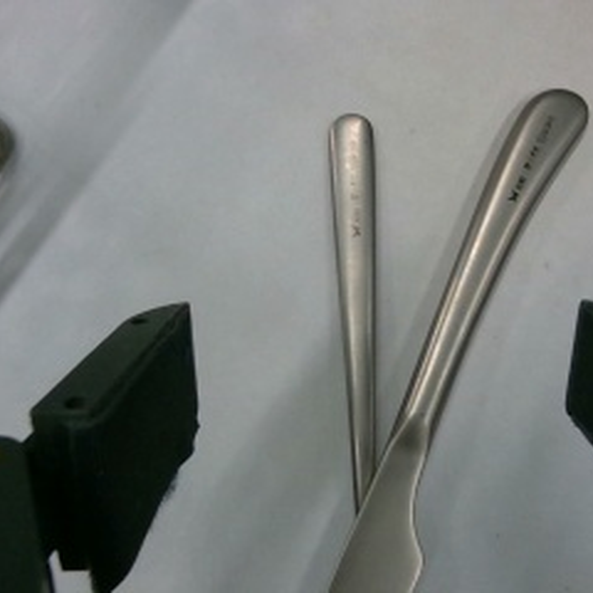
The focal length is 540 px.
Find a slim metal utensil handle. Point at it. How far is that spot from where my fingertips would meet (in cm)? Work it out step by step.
Where the fingertips would meet: at (386, 332), depth ≈ 11.4 cm
Slim metal utensil handle: at (349, 129), depth ≈ 16.2 cm
Ahead = object depth - fingertip depth = 16.2 - 11.4 = 4.8 cm
Right of the fingertips ≈ -0.7 cm
Down from the fingertips ≈ -5.8 cm
Distance = √(ahead² + right² + down²) = √(4.8² + (-0.7)² + (-5.8)²) = 7.6 cm
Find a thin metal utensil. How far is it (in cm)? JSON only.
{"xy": [371, 557], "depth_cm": 14.3}
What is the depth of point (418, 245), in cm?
15.8
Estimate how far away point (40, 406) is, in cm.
6.5
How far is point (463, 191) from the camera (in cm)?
15.9
